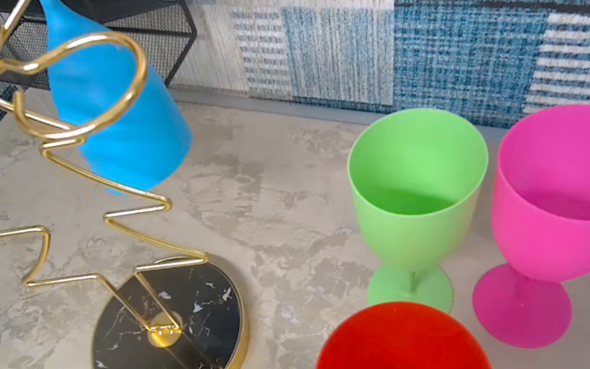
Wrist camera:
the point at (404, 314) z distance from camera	23.9 centimeters
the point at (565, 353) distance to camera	36.4 centimeters
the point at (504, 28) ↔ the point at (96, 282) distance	48.3 centimeters
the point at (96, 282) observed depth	49.1 centimeters
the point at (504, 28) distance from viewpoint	48.4 centimeters
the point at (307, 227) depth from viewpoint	48.7 centimeters
